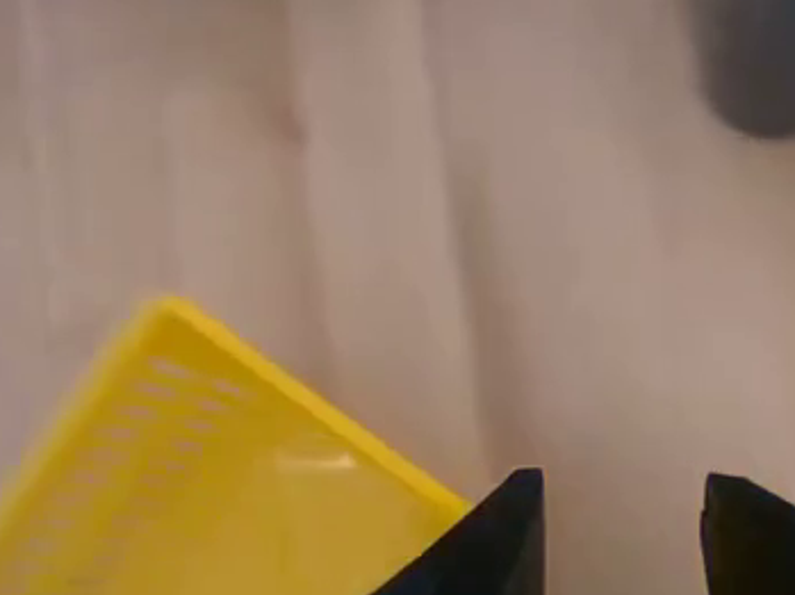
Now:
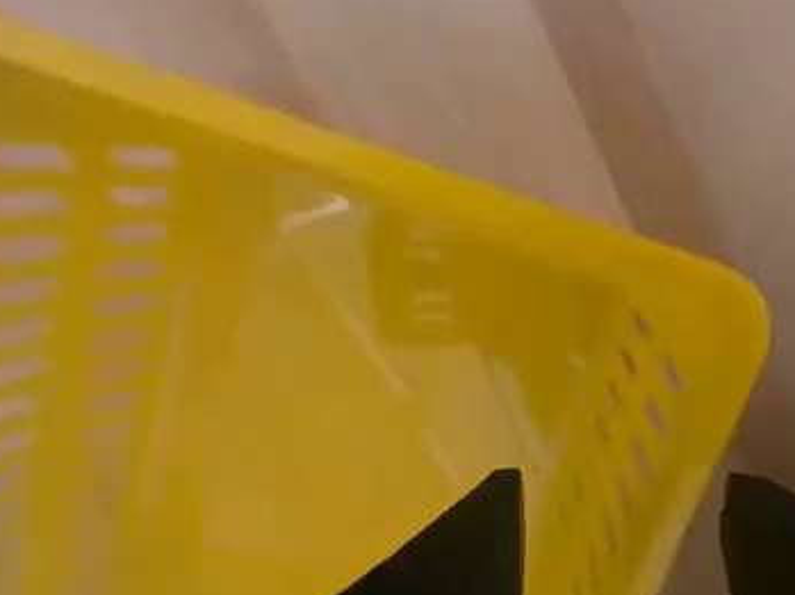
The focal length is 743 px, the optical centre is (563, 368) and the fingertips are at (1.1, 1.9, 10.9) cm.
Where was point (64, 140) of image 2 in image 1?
[197, 369]
